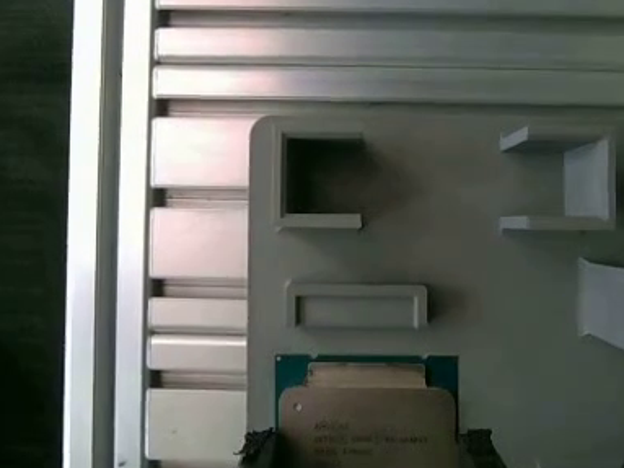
Give the depth of the point at (574, 110) relative to the camera. (in cm) Spell it out.
=> Twenty-eight centimetres.
hey which is further back, the cpu at (364, 445) or the point at (499, 421)
=> The point at (499, 421).
Check the photo: how much farther is the point at (70, 238) than the point at (364, 426)? (in cm) Spell it out.
=> Thirteen centimetres.
